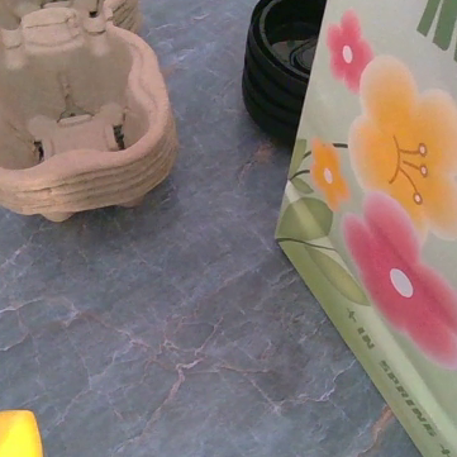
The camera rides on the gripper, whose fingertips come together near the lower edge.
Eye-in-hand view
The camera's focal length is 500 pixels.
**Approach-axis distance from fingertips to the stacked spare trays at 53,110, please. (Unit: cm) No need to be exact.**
About 23 centimetres along the axis.

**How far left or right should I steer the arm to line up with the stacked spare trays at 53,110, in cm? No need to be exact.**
Best guess: 12 centimetres to the left.

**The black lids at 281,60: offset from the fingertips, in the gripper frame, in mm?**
You'd move 17 millimetres to the right, 47 millimetres up and 227 millimetres forward.

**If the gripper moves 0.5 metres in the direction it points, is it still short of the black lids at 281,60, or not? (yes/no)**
No.

